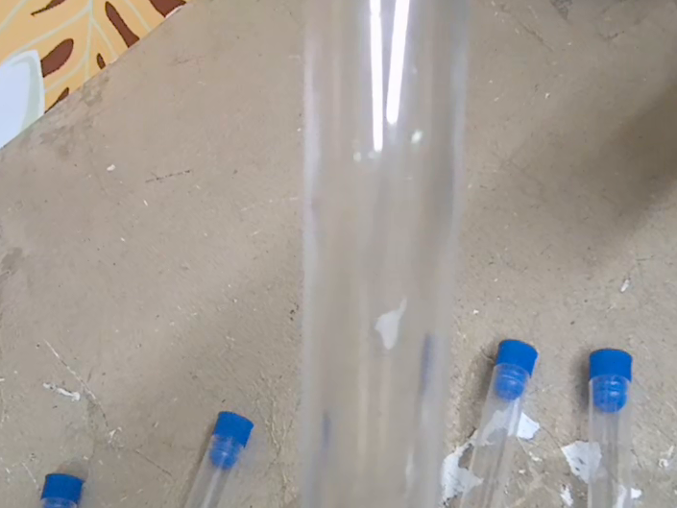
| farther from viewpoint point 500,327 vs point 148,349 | Point 148,349 |
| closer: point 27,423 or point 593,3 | Point 27,423 |
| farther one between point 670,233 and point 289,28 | Point 289,28 |
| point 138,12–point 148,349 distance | 293 mm |
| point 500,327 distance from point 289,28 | 271 mm |
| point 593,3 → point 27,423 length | 381 mm |
